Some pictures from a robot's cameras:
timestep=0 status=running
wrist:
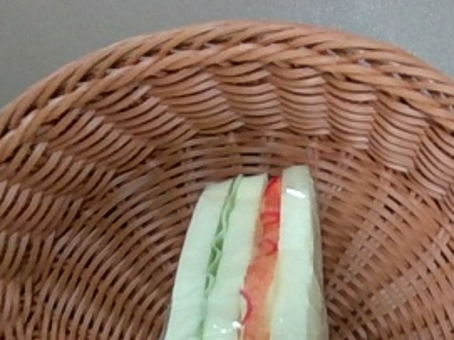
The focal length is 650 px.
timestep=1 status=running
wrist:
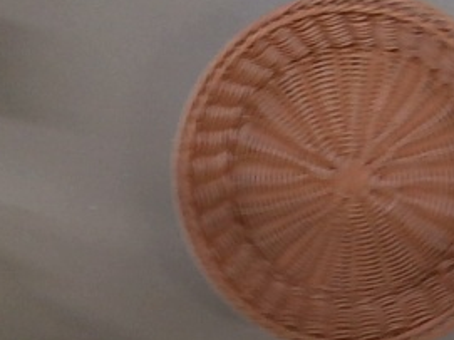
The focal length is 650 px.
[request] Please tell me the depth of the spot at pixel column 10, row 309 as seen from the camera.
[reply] Depth: 67.5 centimetres.
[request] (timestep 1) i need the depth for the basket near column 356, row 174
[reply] Its depth is about 56.2 centimetres.
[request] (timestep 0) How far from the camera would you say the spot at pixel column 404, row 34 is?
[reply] I'd say 28.2 centimetres.
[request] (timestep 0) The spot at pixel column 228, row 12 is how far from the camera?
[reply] Around 29.6 centimetres.
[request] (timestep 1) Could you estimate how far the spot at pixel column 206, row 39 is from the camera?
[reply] Around 59.4 centimetres.
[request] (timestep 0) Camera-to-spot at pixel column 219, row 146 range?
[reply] 28.8 centimetres.
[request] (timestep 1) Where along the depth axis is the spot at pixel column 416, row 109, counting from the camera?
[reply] It's about 54.2 centimetres away.
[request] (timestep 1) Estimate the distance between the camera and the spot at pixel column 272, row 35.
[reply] It's 53.0 centimetres away.
